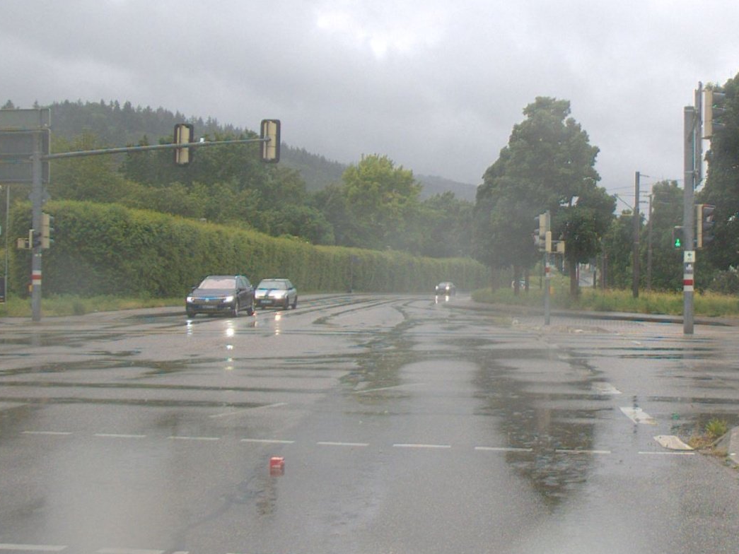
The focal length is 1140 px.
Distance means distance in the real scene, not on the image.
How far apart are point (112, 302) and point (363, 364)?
27.3m

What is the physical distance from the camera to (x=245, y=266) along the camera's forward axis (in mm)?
71254

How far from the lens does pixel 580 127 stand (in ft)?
173

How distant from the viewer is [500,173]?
6393 cm

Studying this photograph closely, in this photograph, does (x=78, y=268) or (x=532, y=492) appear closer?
(x=532, y=492)

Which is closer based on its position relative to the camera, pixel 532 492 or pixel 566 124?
pixel 532 492

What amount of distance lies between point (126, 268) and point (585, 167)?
2098 cm

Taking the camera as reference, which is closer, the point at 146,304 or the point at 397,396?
the point at 397,396

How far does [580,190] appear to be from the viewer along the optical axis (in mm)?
51883

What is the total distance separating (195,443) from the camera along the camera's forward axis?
10037 mm

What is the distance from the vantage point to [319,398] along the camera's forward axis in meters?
14.0

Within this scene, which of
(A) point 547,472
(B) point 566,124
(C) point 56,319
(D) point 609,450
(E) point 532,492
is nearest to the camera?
(E) point 532,492

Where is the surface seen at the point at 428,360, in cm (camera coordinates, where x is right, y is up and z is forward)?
(104, -140, 2011)

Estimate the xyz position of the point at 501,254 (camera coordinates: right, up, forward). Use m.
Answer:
(7.49, 1.25, 64.53)

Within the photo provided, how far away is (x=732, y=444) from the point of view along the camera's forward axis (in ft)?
31.8

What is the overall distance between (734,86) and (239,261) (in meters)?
33.8

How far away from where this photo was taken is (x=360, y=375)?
1668 centimetres

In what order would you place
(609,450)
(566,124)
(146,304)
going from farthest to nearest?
(566,124) → (146,304) → (609,450)

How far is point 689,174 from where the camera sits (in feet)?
102

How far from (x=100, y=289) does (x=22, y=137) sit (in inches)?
466

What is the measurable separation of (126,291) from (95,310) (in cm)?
892

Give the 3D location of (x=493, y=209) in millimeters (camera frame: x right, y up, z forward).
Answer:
(6952, 3597, 63324)

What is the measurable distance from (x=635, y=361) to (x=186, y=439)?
11124 millimetres
